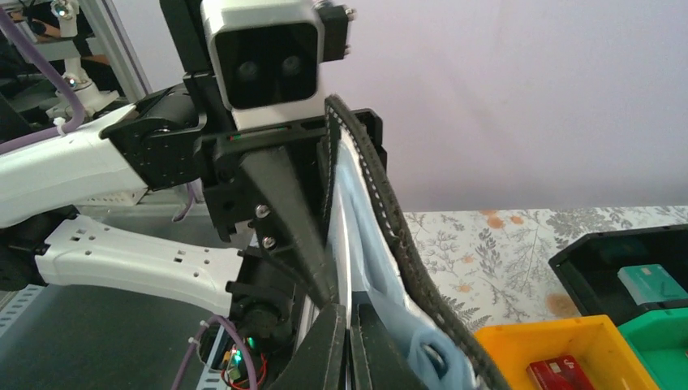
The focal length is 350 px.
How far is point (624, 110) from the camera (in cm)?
55.3
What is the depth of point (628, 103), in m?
0.55
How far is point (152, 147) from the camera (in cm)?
24.9
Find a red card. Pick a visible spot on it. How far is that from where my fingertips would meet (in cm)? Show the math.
Where the fingertips would meet: at (352, 322), depth ≈ 9.5 cm
Red card: at (560, 374), depth ≈ 39.8 cm
Ahead = object depth - fingertip depth = 39.8 - 9.5 = 30.3 cm
Right of the fingertips ≈ 24.6 cm
Down from the fingertips ≈ 16.9 cm
Straight-line distance = √(ahead² + right² + down²) = √(30.3² + 24.6² + 16.9²) = 42.5 cm
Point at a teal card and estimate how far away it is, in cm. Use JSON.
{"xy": [653, 280], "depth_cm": 48.0}
